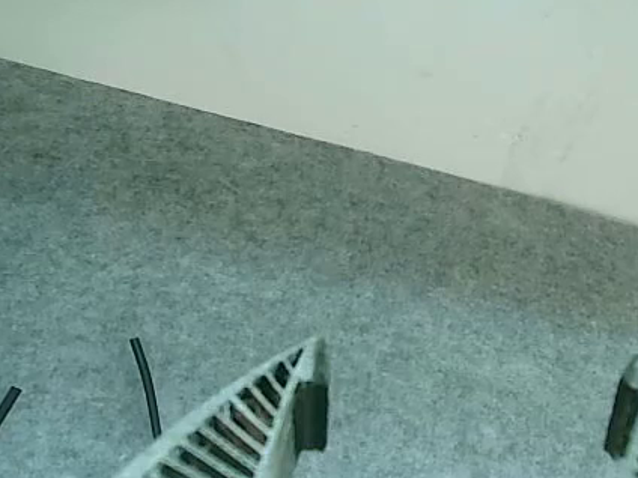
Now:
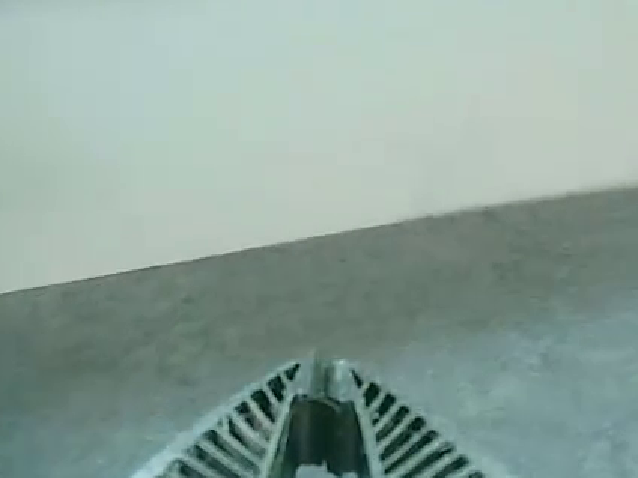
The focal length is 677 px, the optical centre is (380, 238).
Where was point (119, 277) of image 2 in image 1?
[219, 119]
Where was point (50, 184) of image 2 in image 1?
[209, 10]
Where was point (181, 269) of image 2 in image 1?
[276, 137]
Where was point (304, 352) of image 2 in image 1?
[361, 260]
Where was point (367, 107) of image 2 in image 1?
[518, 71]
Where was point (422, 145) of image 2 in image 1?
[542, 125]
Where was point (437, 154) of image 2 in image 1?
[549, 138]
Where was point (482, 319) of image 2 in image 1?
[522, 299]
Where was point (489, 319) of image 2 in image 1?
[528, 302]
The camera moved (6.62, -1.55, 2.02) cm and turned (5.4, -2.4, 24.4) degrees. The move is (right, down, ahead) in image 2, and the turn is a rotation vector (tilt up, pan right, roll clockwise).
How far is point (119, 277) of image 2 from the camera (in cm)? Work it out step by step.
Same point in image 1: (219, 119)
Lens distortion: small
With the camera's turn undone = (219, 119) rotated by (-5.4, 2.4, -24.4) degrees = (228, 252)
Disparity in x = 228 - 119 = 109 px
Pixels from centre = 228 - 380 = -152 px
Depth = (focal length × move right - pixels from centre × move ahead) / disparity = (677 × 6.62 - (-152) × 2.02) / 109 = (4481.74 - (-307.04)) / 109 = 4788.78 / 109 = 43.9 cm
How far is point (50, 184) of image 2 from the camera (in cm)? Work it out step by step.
Same point in image 1: (209, 10)
Lens distortion: small
With the camera's turn undone = (209, 10) rotated by (-5.4, 2.4, -24.4) degrees = (178, 161)
Disparity in x = 178 - 50 = 128 px
Pixels from centre = 178 - 380 = -202 px
Depth = (focal length × move right - pixels from centre × move ahead) / disparity = (677 × 6.62 - (-202) × 2.02) / 128 = (4481.74 - (-408.04)) / 128 = 4889.78 / 128 = 38.2 cm
